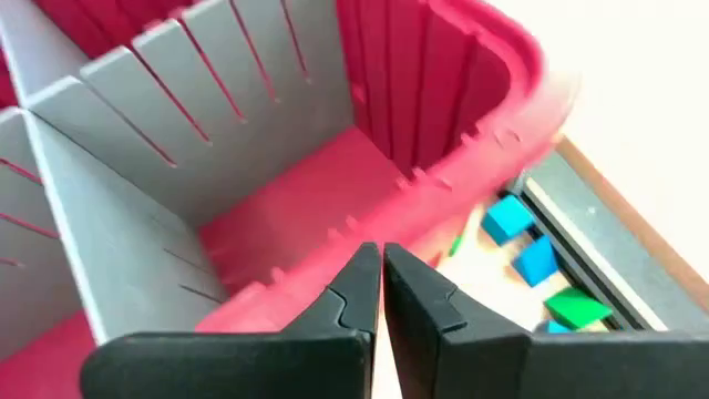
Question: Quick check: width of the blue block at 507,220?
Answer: 1.6 in

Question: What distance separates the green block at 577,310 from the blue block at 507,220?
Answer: 3.6 in

